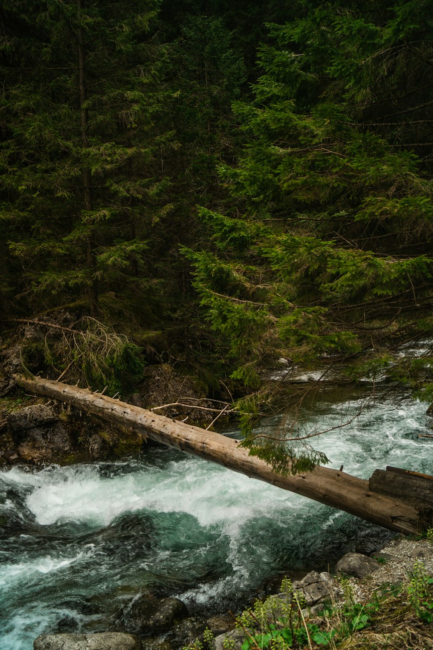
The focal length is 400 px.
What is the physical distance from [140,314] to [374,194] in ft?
32.8

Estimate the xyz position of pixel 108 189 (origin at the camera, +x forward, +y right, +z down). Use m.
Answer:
(12.90, -3.47, -4.32)

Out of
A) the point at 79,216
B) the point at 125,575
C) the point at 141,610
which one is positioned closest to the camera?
the point at 141,610

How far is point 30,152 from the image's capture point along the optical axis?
10793 mm

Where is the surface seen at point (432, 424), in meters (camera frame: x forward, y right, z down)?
(10.98, 5.90, 2.70)

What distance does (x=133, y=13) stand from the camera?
1114cm

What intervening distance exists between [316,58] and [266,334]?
407cm

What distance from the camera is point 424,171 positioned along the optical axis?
591 cm

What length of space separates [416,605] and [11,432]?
10.0 m

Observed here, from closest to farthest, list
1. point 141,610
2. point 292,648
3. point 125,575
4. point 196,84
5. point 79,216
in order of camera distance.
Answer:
1. point 292,648
2. point 141,610
3. point 125,575
4. point 79,216
5. point 196,84

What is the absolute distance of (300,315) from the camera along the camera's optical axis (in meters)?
4.76

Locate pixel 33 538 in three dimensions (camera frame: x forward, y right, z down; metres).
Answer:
(7.18, -3.28, 3.84)

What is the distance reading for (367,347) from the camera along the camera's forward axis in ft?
19.4

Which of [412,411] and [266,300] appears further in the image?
[412,411]

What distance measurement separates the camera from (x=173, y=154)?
14.5 meters

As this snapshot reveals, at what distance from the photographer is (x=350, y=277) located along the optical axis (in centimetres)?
453

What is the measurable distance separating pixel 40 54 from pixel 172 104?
14.1ft

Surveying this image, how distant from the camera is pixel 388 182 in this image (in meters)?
5.24

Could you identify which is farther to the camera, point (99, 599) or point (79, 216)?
point (79, 216)

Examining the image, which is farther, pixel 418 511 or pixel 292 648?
pixel 418 511

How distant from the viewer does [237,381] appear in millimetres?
14885

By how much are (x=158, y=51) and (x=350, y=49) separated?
8849 millimetres

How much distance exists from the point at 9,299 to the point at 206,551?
10515mm
